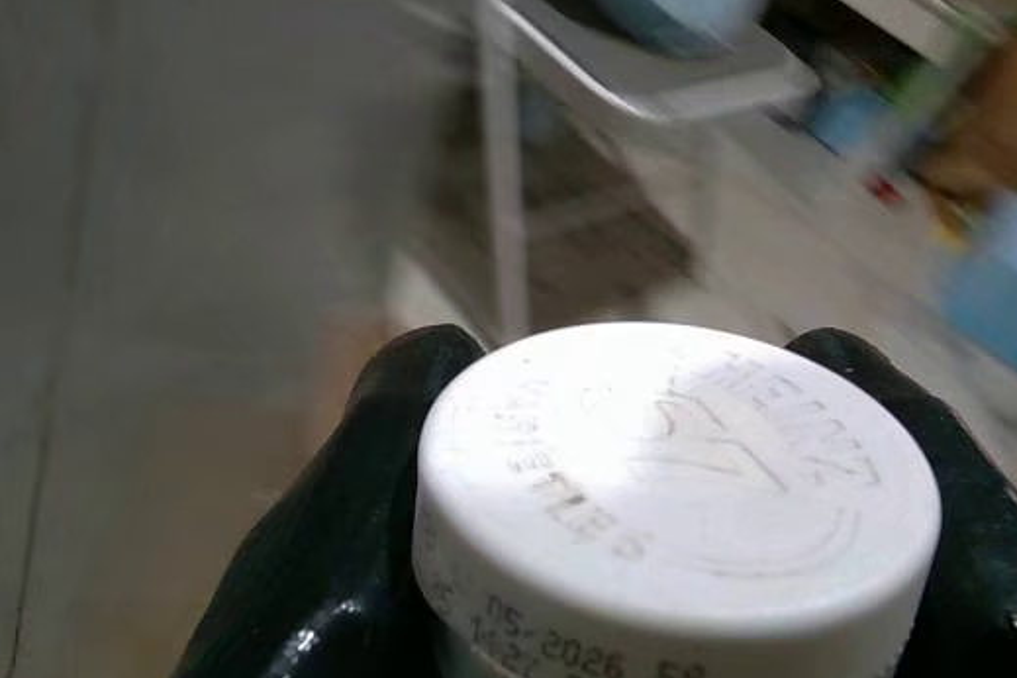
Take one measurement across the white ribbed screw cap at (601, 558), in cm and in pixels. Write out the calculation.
Physical size: about 3.8 cm
Edges: (412, 558), (933, 558)
Size in pixels = 933 - 412 = 521 px
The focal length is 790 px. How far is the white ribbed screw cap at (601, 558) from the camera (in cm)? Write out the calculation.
Distance from the camera = focal length * physical size / size in pixels = 790 * 3.8 / 521 = 5.8 cm
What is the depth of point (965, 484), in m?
0.06
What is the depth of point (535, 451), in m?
0.06
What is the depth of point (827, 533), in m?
0.06
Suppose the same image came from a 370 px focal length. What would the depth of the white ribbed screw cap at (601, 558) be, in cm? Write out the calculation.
Distance from the camera = focal length * physical size / size in pixels = 370 * 3.8 / 521 = 2.7 cm
